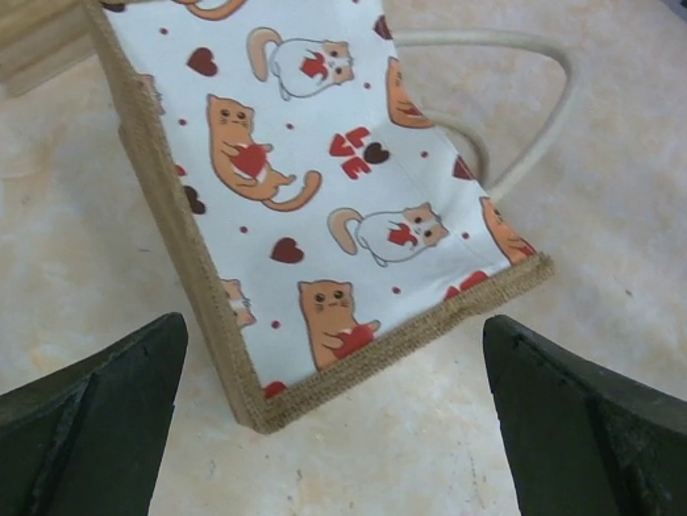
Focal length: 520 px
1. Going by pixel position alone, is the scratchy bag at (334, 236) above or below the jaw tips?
Above.
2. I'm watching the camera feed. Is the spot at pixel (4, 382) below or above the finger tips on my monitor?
Below.
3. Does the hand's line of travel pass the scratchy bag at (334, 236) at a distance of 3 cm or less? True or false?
False.
